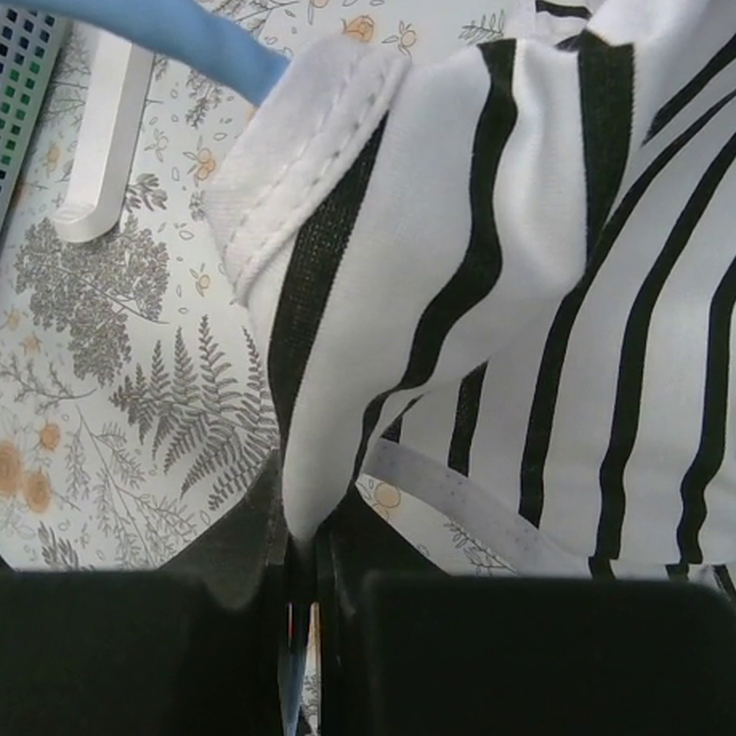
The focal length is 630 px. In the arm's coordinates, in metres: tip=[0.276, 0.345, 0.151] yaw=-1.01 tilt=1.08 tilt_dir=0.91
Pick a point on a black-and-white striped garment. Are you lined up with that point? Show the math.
Black-and-white striped garment: at (529, 257)
Where the gripper would land, going straight down: (484, 457)
Offset right in the picture ≈ 0.062 m
Offset up in the picture ≈ 0.029 m
Picture right, in the arm's axes = (cos(yaw), sin(yaw)) = (cos(-1.01), sin(-1.01)) = (0.532, -0.847)
Picture up, in the arm's axes = (-sin(yaw), cos(yaw)) = (0.847, 0.532)
Move = offset right × picture right + offset up × picture up = 0.062 × (0.532, -0.847) + 0.029 × (0.847, 0.532) = (0.058, -0.037) m
Goal = tip + move = (0.276, 0.345) + (0.058, -0.037) = (0.334, 0.308) m
Length of the move = √(0.058² + (-0.037)²) = 0.069 m
Lined up (within 0.02 m)? 0.069 ≥ 0.02, so no
